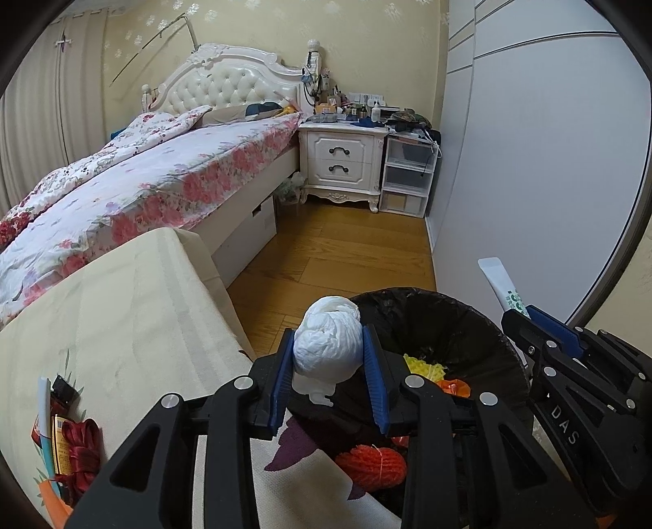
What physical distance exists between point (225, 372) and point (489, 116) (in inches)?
36.17

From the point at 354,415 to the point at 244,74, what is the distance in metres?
2.128

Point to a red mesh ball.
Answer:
(373, 466)

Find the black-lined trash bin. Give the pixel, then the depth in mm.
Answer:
(469, 313), 264 mm

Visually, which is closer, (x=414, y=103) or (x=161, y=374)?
(x=161, y=374)

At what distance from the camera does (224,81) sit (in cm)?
140.7

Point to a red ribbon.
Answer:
(84, 451)

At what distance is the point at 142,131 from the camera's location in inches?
53.45

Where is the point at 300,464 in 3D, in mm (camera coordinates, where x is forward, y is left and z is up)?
(100, 15, -98)

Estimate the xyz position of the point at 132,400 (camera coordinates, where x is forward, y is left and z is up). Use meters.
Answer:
(0.112, 0.133, -0.086)

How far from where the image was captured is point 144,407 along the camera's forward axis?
110mm

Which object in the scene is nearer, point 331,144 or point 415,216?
point 331,144

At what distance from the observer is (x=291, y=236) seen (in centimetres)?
135.8

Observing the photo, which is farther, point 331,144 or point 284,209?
point 284,209

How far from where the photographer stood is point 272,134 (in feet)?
3.460

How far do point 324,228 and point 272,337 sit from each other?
2.473ft

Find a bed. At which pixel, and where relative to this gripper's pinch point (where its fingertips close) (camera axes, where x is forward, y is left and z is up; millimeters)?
(142, 183), offset (376, 511, 281)

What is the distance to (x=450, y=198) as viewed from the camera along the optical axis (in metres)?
1.019

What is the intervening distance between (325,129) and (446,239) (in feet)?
3.000

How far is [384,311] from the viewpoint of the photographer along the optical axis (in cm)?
29.2

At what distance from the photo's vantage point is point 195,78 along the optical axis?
4.579 ft

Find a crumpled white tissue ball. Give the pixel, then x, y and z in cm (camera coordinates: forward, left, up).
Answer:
(327, 346), at (9.6, 0.1, -2.9)

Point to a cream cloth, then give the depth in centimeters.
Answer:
[122, 304], 17.2 centimeters
